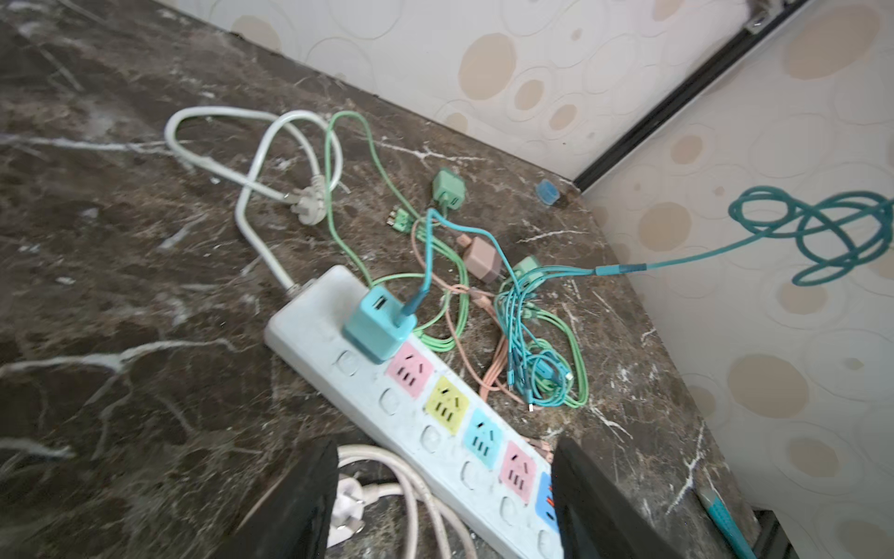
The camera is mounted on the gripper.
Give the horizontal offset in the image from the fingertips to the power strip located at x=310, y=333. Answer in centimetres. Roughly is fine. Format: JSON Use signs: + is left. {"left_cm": 9}
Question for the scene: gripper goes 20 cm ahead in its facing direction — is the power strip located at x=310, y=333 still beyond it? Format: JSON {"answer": false}
